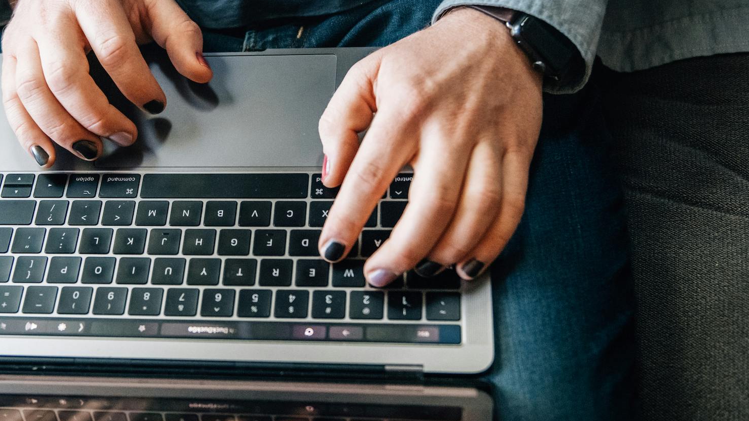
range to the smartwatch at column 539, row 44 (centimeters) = 50.3
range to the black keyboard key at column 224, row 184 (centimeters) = 51.6
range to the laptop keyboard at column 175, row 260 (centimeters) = 49.6
